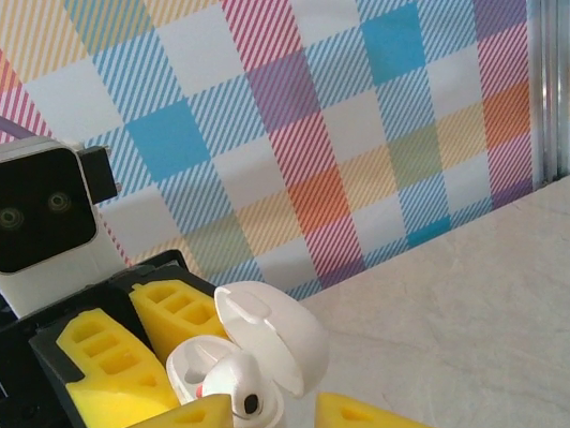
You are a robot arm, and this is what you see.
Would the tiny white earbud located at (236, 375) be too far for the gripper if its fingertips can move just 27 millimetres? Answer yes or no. no
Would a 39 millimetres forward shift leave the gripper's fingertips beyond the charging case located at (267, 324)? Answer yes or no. yes
